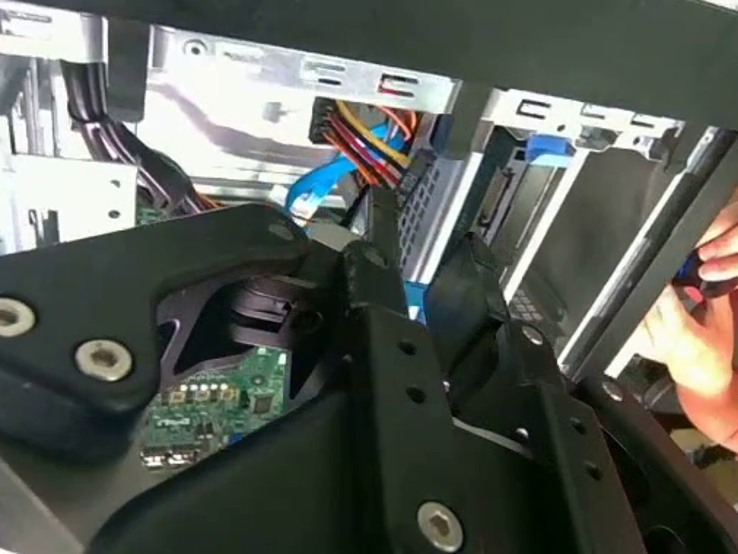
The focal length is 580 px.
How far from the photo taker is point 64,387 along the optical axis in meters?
0.07

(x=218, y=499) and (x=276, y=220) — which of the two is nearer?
(x=218, y=499)

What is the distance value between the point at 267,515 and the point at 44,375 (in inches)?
1.16

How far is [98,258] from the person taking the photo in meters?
0.08

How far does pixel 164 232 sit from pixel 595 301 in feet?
0.70

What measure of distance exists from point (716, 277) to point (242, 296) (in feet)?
1.60

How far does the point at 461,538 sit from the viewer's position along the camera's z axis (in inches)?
2.57

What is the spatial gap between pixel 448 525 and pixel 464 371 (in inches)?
2.71

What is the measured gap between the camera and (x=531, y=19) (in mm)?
157

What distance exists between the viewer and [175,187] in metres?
0.22

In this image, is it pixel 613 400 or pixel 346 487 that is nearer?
pixel 346 487

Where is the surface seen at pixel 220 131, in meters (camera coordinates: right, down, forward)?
(-0.086, -0.085, 0.337)

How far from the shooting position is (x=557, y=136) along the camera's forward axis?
0.677 ft

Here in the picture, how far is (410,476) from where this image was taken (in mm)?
69

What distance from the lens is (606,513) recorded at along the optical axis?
0.258 feet

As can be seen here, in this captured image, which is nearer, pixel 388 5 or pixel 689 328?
pixel 388 5

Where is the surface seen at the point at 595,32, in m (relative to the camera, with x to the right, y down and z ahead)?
(0.066, -0.071, 0.165)

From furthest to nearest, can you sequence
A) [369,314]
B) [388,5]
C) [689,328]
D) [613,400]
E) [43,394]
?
[689,328]
[388,5]
[613,400]
[369,314]
[43,394]

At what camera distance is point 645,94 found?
7.20 inches

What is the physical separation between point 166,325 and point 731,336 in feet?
2.04

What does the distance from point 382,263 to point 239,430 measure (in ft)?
1.35

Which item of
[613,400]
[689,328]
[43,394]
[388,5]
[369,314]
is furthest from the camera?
[689,328]

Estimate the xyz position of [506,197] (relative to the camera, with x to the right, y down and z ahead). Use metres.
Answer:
(0.054, -0.031, 0.223)
